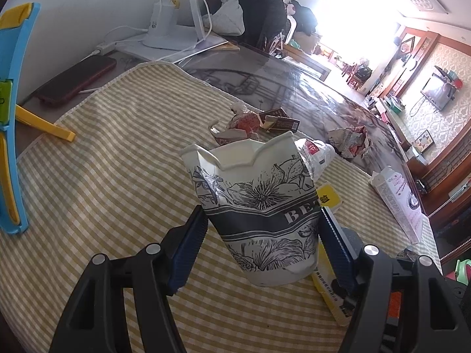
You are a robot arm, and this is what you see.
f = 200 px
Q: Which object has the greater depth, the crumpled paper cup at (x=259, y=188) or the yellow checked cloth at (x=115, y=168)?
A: The yellow checked cloth is more distant.
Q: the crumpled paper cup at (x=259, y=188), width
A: roughly 5.5 centimetres
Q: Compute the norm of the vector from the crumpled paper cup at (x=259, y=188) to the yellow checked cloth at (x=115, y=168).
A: Estimated: 16.2 centimetres.
